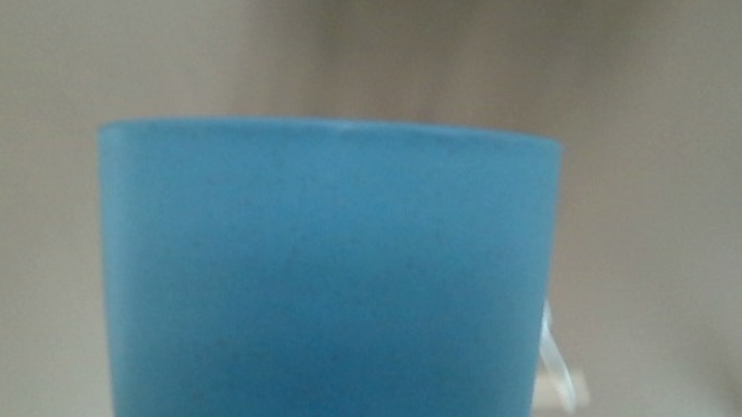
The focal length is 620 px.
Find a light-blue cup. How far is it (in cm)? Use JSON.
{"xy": [326, 284], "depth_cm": 10.8}
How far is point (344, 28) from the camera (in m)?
0.39
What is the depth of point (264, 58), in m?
0.39
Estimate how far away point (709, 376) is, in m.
0.73
